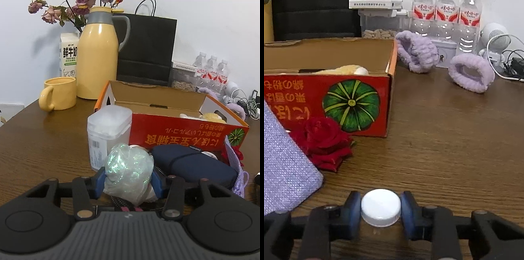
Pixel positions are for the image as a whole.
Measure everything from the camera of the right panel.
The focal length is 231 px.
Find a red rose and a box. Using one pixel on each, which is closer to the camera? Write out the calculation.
Red rose: pixel (324, 138), depth: about 19.7 cm
Box: pixel (281, 95), depth: about 22.5 cm
Comparison: 19.7 < 22.5
Answer: red rose
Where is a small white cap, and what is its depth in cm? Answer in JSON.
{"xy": [381, 204], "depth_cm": 12.0}
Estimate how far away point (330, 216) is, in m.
0.093
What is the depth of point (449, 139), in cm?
25.8
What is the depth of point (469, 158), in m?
0.229
